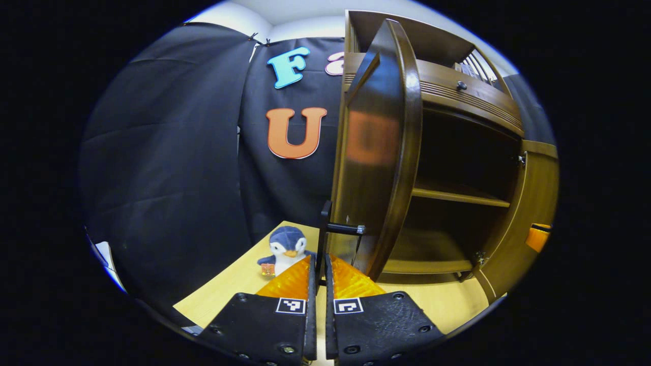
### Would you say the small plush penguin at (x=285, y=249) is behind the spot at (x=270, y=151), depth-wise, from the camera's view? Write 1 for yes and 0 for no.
0

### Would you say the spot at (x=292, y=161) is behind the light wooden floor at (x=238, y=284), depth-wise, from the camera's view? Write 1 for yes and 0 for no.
1

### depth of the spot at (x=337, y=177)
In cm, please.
Approx. 34.0 cm.

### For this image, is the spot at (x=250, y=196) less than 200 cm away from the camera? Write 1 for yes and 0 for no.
1

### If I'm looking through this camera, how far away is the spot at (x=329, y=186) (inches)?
Approx. 30.2 in.

